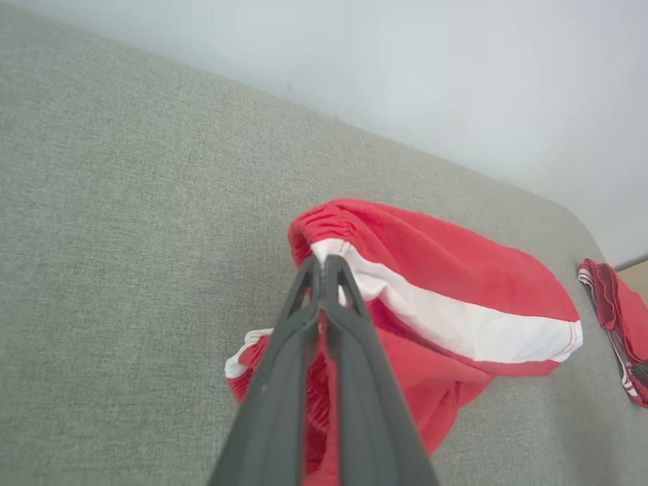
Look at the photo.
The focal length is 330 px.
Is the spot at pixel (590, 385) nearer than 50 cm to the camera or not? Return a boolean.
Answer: true
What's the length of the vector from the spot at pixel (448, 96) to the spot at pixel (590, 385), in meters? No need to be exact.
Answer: 0.45 m
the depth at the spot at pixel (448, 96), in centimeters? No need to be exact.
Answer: 54 cm
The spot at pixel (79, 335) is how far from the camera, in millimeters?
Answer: 155 mm
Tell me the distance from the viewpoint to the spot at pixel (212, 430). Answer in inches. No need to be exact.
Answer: 6 in
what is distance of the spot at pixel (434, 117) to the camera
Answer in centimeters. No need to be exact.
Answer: 56 cm
